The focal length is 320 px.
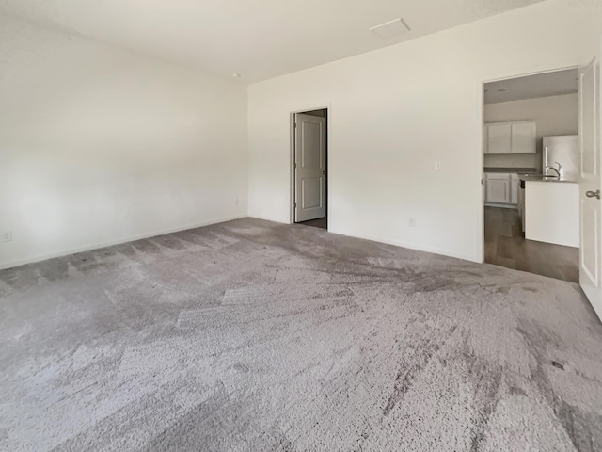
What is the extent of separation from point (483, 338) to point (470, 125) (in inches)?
99.5

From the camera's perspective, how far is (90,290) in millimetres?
2988

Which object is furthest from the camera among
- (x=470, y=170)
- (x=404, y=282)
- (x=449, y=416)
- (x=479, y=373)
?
(x=470, y=170)

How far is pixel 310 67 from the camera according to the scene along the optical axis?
16.9 ft

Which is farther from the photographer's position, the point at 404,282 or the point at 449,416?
the point at 404,282

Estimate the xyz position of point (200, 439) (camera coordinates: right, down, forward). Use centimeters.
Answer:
(-43, 91, 134)

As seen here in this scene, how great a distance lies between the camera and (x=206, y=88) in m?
5.57

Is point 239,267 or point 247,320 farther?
point 239,267

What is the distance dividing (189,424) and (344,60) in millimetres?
4839

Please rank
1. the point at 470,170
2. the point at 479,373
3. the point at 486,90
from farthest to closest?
the point at 486,90 → the point at 470,170 → the point at 479,373

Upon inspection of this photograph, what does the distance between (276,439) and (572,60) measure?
398 cm

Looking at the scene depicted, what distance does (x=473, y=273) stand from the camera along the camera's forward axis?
3316 millimetres

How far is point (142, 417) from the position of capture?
1.47 meters

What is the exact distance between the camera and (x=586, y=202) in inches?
102

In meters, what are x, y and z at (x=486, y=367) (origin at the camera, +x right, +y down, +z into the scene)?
(1.06, 0.81, 1.80)

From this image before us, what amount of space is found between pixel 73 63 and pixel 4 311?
10.1ft

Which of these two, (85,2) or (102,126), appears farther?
(102,126)

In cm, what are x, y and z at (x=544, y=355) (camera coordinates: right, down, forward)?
(147, 78, 191)

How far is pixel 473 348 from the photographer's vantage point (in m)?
1.99

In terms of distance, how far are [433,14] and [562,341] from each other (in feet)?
10.6

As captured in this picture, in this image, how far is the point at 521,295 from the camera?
2771 millimetres

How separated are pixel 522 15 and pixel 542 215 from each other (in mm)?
2690

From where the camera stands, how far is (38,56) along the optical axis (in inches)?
144
